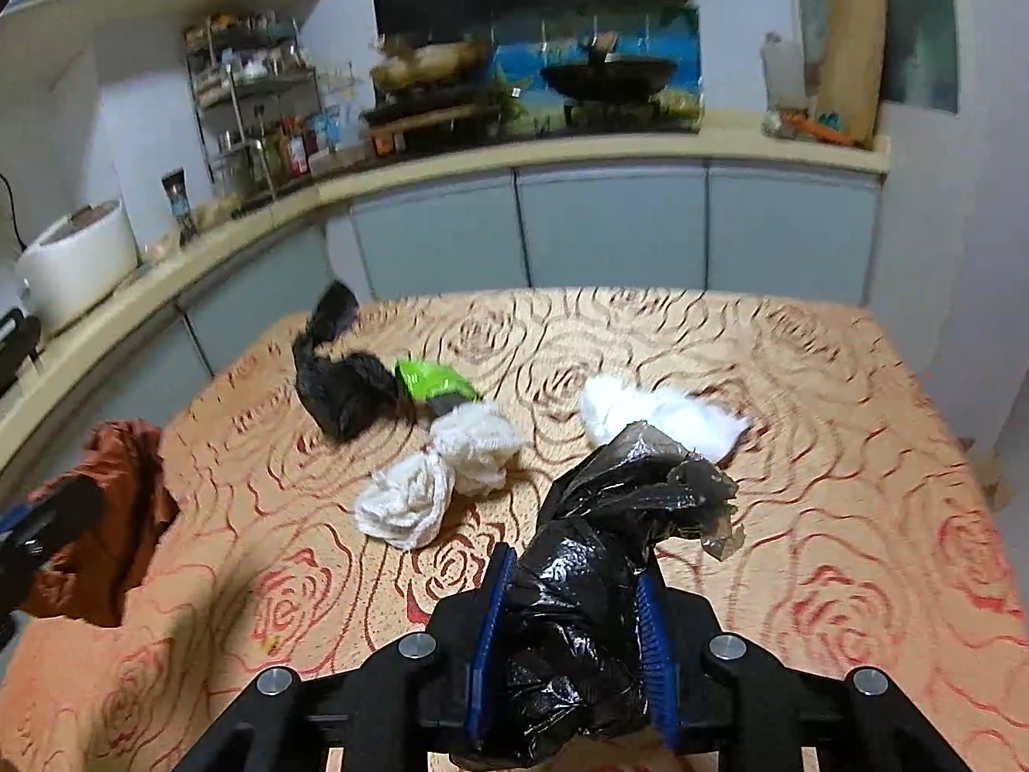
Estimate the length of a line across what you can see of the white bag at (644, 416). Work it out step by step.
Actual size ≈ 9.2 cm
Edges: (577, 406), (745, 431)
Apparent size = sqrt((745 - 577)^2 + (431 - 406)^2) = 170 px
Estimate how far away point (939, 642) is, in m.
0.15
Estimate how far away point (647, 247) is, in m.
0.87
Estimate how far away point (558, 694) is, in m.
0.09
